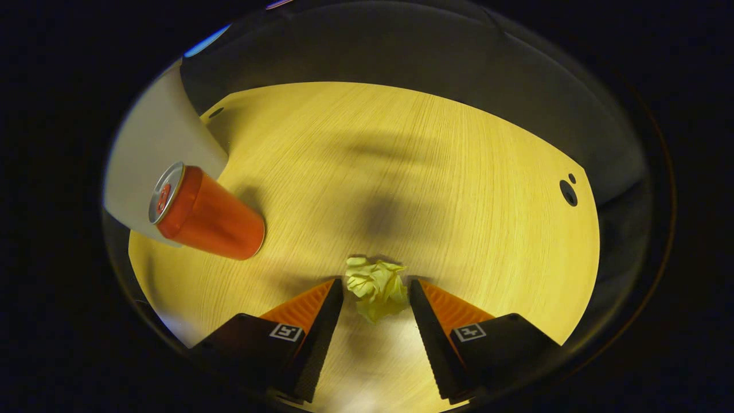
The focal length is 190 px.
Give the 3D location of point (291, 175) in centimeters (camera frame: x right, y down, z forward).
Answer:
(-9.5, -4.9, 20.0)

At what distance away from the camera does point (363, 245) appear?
0.552 feet

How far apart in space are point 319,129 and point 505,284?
330 mm

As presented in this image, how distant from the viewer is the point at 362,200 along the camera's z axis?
7.33 inches

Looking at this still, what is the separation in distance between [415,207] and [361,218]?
5.6 centimetres

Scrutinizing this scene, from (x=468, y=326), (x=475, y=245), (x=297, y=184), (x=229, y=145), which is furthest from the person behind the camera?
(x=229, y=145)

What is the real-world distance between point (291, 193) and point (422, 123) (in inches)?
8.33

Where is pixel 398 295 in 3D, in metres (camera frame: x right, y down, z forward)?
(0.023, 0.077, 0.133)

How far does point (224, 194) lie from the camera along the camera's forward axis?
11.7 cm

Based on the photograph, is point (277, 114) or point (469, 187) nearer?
point (469, 187)

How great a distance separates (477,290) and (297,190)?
230 millimetres

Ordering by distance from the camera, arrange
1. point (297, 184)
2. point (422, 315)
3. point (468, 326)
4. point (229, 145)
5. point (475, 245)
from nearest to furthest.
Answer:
point (468, 326)
point (422, 315)
point (475, 245)
point (297, 184)
point (229, 145)

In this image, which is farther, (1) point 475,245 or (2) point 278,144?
(2) point 278,144

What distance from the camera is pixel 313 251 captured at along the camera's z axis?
16.6cm

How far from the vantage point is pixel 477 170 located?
20.1 centimetres

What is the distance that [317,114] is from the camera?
0.808 feet

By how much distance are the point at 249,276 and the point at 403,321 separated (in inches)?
6.58

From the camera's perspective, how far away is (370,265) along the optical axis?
14.7cm

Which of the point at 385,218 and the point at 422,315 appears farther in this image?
the point at 385,218

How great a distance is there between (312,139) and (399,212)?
0.162 metres

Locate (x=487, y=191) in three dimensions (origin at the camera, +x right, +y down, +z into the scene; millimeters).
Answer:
(144, -28, 190)

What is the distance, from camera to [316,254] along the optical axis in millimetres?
165

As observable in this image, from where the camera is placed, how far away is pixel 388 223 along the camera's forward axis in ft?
0.578
